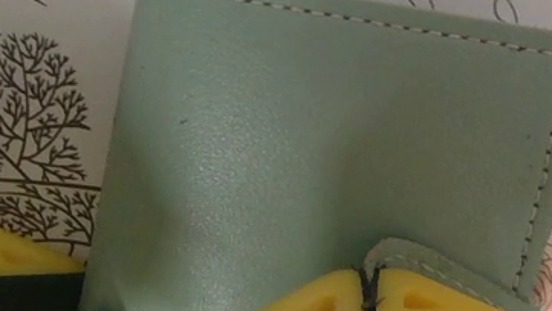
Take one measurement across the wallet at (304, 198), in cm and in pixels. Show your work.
Real span ≈ 7.3 cm
Endpoints: (107, 166), (546, 239)
Span in pixels = √((546 − 107)² + (239 − 166)²) = 445 px
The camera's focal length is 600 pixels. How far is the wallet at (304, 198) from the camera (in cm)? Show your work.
Distance from the camera = focal length × real span / span in pixels = 600 × 7.3 / 445 = 9.8 cm
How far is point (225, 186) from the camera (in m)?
0.10
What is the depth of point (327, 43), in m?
0.09
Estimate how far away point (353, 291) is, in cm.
8.2
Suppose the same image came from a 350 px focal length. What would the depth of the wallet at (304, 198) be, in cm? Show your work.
Distance from the camera = focal length × real span / span in pixels = 350 × 7.3 / 445 = 5.7 cm
